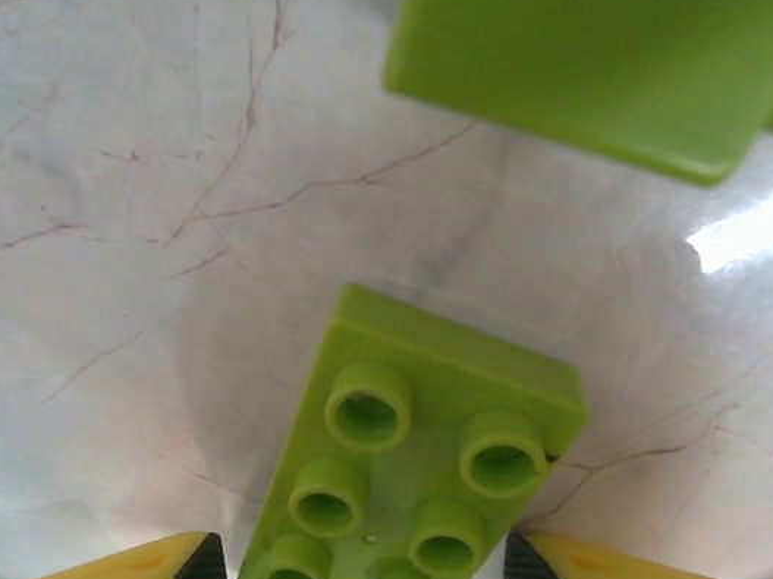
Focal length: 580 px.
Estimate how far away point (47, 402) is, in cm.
8.8
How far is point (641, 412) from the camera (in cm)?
7.4
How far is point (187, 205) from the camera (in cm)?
6.8
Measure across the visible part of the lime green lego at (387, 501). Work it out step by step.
Real size ≈ 3.1 cm
Endpoints: (280, 461), (497, 542)
Apparent size = √((497 - 280)² + (542 - 461)²) = 232 px
